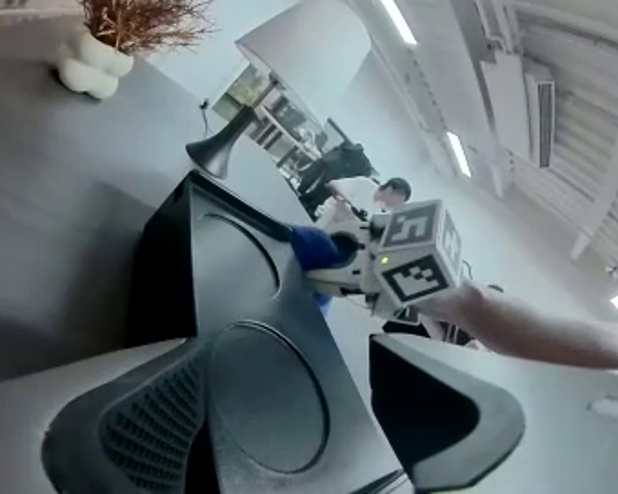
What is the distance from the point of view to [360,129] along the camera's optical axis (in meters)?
3.938

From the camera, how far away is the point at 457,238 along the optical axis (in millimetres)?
270

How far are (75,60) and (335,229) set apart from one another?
418 mm

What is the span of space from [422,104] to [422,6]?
172.4 centimetres

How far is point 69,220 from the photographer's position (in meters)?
0.173

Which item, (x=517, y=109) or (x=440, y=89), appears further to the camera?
(x=440, y=89)

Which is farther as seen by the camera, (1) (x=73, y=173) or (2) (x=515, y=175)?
(2) (x=515, y=175)

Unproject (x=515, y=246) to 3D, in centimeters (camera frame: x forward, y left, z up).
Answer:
(365.3, -304.2, -9.0)

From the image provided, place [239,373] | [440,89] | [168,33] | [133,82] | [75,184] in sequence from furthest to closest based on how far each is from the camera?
[440,89] → [133,82] → [168,33] → [75,184] → [239,373]

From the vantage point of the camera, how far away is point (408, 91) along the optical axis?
340.4cm

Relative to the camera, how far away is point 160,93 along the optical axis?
531 mm

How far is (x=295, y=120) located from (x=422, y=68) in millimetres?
1877

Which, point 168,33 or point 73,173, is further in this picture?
point 168,33

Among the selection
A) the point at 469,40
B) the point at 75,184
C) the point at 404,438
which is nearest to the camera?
the point at 404,438

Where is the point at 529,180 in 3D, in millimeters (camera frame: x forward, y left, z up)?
(3408, -3242, 826)

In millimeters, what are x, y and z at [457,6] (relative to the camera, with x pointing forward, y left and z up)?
(1665, -1346, 1969)

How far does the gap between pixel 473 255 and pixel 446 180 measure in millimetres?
1309

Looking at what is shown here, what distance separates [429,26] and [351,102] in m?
1.574

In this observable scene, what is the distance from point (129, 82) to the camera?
0.427 metres

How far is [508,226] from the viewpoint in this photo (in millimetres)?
3763

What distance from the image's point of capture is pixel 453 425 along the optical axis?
0.238 feet

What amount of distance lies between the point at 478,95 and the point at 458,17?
107.2cm

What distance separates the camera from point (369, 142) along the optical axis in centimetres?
414.8
